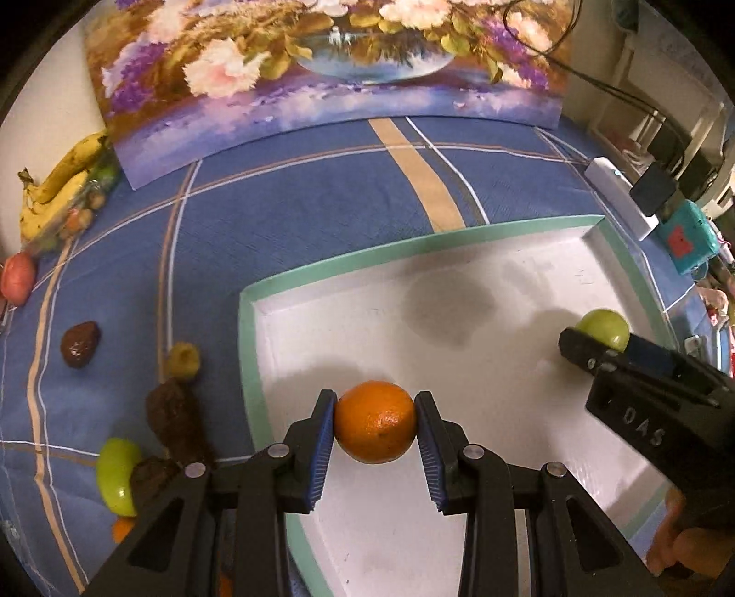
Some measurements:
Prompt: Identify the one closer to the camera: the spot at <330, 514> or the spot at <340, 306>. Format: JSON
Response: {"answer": "spot at <330, 514>"}

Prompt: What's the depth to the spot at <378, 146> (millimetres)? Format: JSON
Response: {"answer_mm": 227}

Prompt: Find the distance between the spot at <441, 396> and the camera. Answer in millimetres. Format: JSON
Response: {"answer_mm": 147}

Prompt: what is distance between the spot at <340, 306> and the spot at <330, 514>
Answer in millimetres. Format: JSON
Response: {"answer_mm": 117}

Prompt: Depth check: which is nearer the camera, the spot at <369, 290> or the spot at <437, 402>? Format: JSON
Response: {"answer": "spot at <437, 402>"}

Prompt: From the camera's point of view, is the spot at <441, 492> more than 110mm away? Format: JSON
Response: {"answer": false}

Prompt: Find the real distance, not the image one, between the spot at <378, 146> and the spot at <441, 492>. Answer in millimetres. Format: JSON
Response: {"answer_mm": 267}

